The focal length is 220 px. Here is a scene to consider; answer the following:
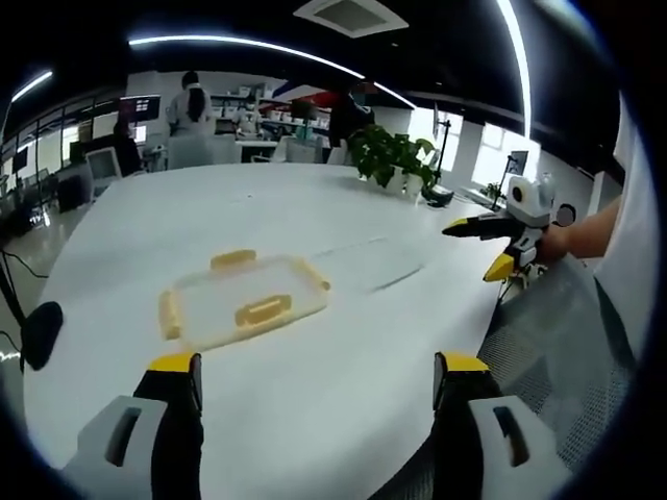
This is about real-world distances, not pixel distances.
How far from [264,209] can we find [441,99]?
5579 millimetres

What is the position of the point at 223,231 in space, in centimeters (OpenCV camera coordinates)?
(-19.3, -3.8, 37.2)

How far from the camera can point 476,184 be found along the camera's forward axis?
403.7 centimetres

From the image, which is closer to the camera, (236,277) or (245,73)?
(236,277)

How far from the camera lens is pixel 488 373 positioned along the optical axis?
6.9 cm

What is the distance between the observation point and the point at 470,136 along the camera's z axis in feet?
12.70

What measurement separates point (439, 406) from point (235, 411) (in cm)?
14.9

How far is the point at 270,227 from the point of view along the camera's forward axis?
1.357 ft

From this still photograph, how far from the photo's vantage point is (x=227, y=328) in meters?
0.20

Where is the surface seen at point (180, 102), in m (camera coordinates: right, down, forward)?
(-1.577, -1.597, 1.536)

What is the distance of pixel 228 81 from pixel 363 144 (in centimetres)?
495.7

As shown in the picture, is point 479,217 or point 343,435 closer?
point 343,435

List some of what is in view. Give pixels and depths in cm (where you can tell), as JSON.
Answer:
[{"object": "white table", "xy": [344, 344], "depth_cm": 21.2}, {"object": "clear plastic food container", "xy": [245, 300]}, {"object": "potted plant", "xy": [394, 163], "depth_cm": 79.9}]

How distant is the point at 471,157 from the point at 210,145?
511.9 cm

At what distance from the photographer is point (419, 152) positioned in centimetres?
76.8

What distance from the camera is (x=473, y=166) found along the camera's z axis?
156.95 inches

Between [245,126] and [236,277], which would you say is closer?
[236,277]

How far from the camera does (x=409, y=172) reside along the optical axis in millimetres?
811
